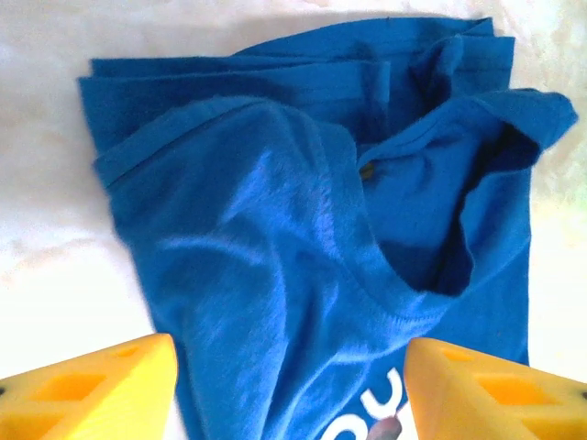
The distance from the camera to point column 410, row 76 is twenty centimetres.
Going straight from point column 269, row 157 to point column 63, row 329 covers ten centimetres.
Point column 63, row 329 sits fourteen centimetres from the camera.
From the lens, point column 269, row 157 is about twelve centimetres away.
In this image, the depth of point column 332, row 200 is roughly fourteen centimetres.
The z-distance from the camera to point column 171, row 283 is twelve centimetres.
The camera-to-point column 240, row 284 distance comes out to twelve centimetres.
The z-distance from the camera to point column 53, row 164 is thirteen centimetres.
